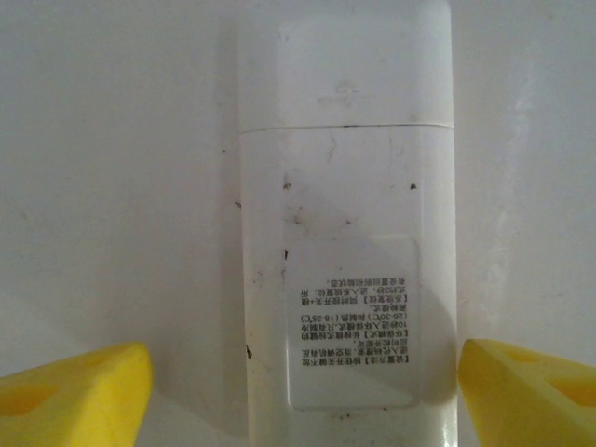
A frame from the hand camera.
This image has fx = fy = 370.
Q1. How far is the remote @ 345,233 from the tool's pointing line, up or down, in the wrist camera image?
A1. up by 0.033 m

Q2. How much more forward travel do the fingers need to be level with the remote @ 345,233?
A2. 0.007 m

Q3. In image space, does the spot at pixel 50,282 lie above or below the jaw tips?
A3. above

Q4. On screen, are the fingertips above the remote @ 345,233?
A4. no

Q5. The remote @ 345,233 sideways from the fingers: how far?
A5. right by 0.009 m

